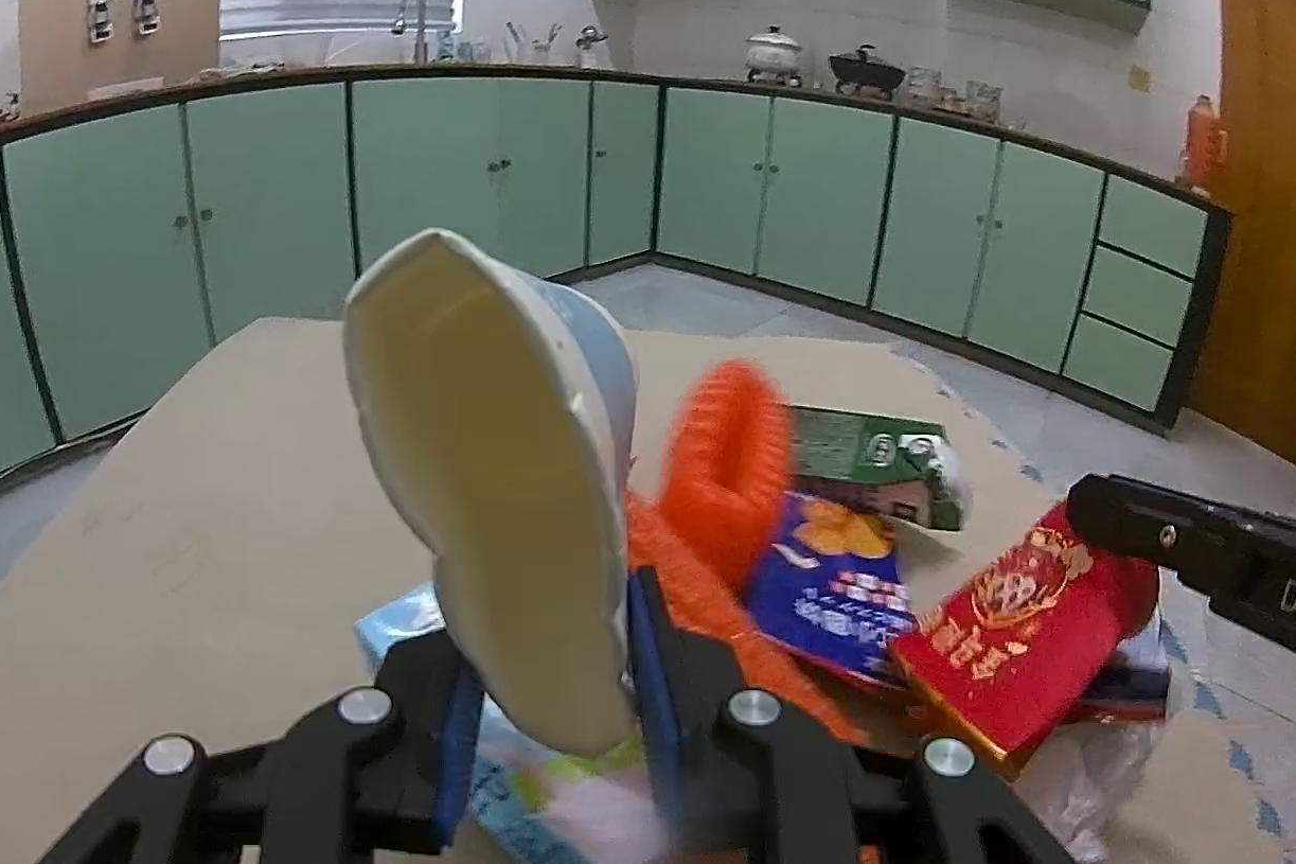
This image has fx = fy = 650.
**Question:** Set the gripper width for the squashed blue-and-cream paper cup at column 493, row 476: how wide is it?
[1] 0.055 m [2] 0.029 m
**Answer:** [2] 0.029 m

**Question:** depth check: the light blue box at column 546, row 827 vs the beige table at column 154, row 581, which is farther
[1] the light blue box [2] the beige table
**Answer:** [2] the beige table

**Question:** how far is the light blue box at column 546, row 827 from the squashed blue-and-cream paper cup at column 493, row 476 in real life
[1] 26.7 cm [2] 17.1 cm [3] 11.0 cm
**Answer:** [3] 11.0 cm

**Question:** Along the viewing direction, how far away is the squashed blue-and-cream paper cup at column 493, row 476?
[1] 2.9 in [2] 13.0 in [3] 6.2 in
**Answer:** [1] 2.9 in

